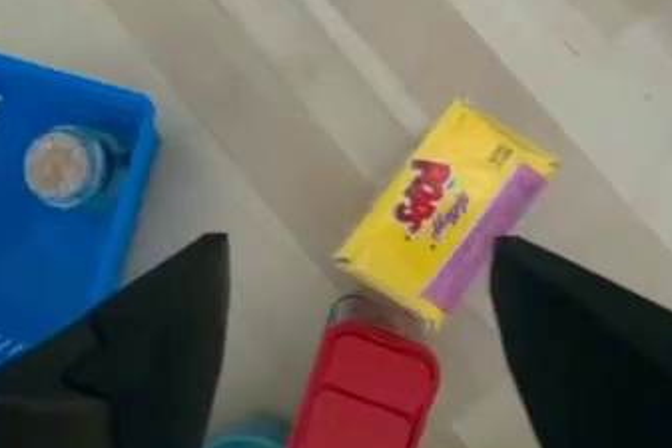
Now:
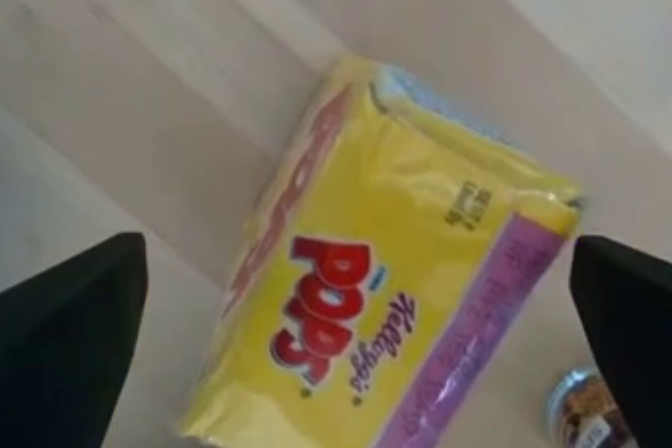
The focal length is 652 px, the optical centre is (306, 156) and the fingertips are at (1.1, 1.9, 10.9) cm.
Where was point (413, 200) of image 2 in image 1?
[474, 148]
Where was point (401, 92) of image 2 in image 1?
[474, 103]
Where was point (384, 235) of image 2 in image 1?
[458, 162]
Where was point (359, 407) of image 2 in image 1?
[433, 250]
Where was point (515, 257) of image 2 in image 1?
[521, 184]
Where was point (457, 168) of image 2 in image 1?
[496, 137]
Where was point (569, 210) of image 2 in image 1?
[550, 167]
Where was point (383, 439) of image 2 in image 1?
[444, 270]
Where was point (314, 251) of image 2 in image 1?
[422, 166]
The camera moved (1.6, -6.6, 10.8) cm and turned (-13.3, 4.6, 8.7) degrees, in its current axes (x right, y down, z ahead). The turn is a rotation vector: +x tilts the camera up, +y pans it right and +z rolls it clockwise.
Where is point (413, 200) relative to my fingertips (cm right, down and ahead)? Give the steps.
In image 1: (474, 148)
Lens distortion: small
With the camera's turn undone = (474, 148) rotated by (13.3, -4.6, -8.7) degrees = (409, -27)
Disparity in y = -27 - 200 = -227 px
Pixels from centre = -27 - 156 = -183 px
Depth = (focal length * move down - pixels from centre * move ahead) / disparity = (652 * (-6.6) - (-183) * 10.8) / (-227) = (-4303.2 - (-1976.4)) / (-227) = -2326.8 / (-227) = 10.3 cm
Right of the camera = (x - centre x) * depth / focal length = (413 - 306) * 10.3 / 652 = 1.7 cm
Down from the camera = (y - centre y) * depth / focal length = (200 - 156) * 10.3 / 652 = 0.7 cm
Offset = (right, down, depth) - fingertips = (1.7, 0.7, 10.3) - (1.1, 1.9, 10.9) = (0.6, -1.2, -0.6) cm
If I closed now, would that point be between the fingertips? maybe
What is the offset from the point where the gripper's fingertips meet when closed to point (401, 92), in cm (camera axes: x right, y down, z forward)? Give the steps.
In image 1: (474, 103)
Lens distortion: small
With the camera's turn undone = (474, 103) rotated by (13.3, -4.6, -8.7) degrees = (404, -75)
Disparity in y = -75 - 92 = -167 px
Pixels from centre = -75 - 156 = -231 px
Depth = (focal length * move down - pixels from centre * move ahead) / disparity = (652 * (-6.6) - (-231) * 10.8) / (-167) = (-4303.2 - (-2494.8)) / (-167) = -1808.4 / (-167) = 10.8 cm
Right of the camera = (x - centre x) * depth / focal length = (401 - 306) * 10.8 / 652 = 1.6 cm
Down from the camera = (y - centre y) * depth / focal length = (92 - 156) * 10.8 / 652 = -1.1 cm
Offset = (right, down, depth) - fingertips = (1.6, -1.1, 10.8) - (1.1, 1.9, 10.9) = (0.5, -3.0, -0.1) cm
If I closed now, would that point be between the fingertips? no
